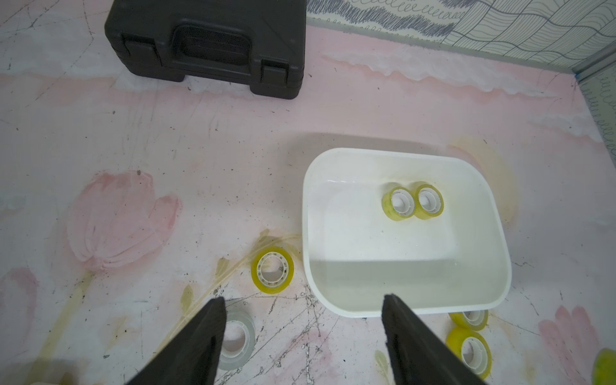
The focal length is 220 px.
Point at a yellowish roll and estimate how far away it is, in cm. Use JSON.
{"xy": [471, 320], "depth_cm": 27.3}
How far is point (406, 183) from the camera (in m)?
0.326
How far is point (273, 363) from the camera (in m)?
0.233
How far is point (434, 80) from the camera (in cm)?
40.6
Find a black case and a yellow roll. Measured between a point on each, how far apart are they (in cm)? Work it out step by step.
Black case: at (229, 40), depth ≈ 27.9 cm
Yellow roll: at (478, 360), depth ≈ 26.1 cm
Offset across the image ≈ 48.3 cm
Depth offset = 27.9 - 26.1 = 1.8 cm
Total distance = √(offset across the image² + depth offset²) = √(48.3² + 1.8²) = 48.3 cm
